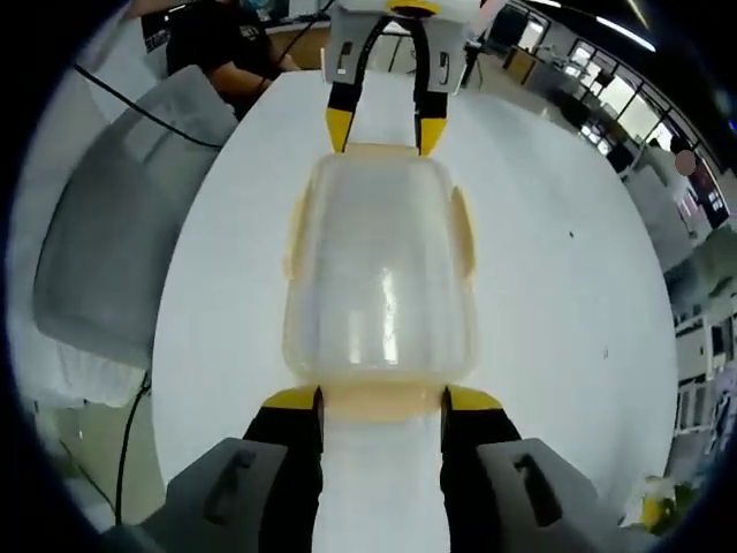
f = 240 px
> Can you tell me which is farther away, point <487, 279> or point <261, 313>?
Point <487, 279>.
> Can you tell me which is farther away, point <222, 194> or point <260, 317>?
Point <222, 194>.
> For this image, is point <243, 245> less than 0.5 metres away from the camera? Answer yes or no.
Yes.
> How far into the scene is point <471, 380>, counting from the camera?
0.21 metres.
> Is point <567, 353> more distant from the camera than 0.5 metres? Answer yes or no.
No.
